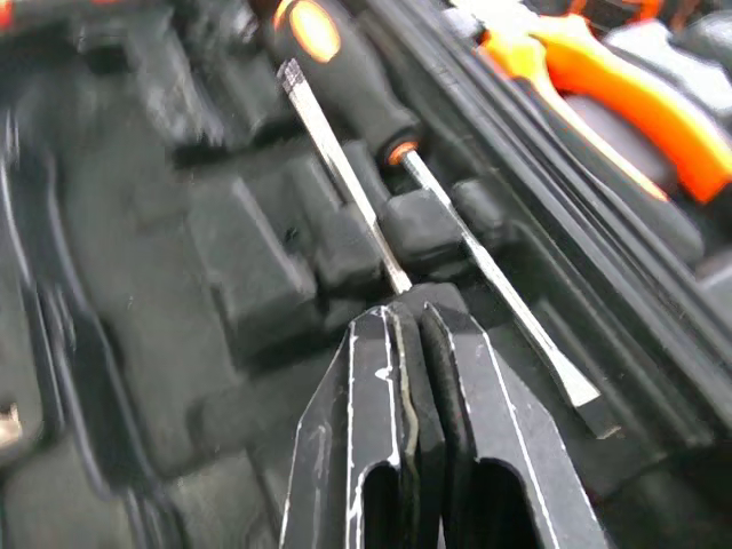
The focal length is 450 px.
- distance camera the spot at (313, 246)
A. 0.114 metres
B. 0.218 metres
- A
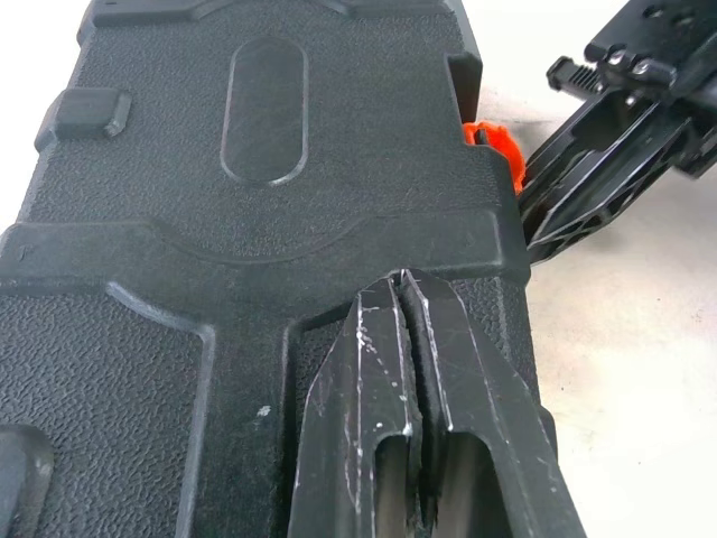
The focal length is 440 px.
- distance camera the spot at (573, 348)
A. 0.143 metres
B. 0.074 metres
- A
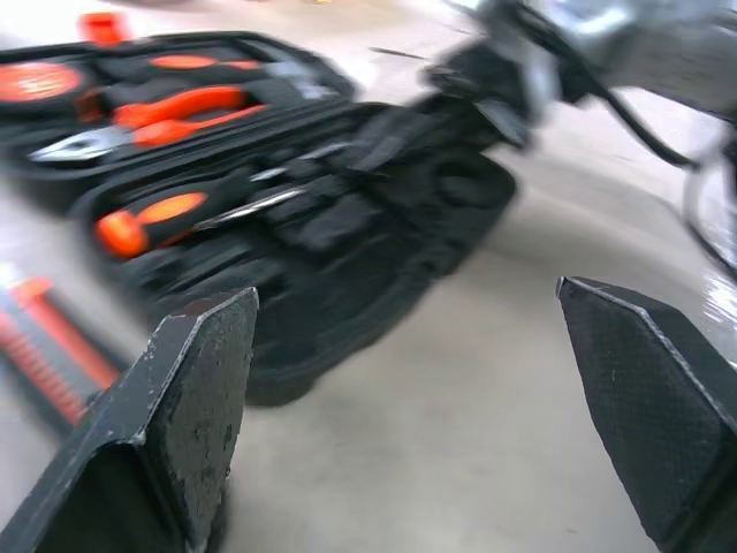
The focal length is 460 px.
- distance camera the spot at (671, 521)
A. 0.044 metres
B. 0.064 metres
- B
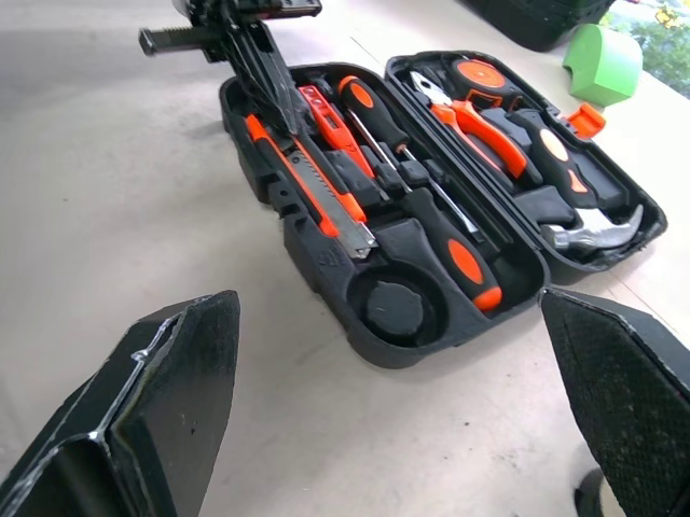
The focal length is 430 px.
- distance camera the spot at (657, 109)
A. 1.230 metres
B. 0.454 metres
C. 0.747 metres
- B
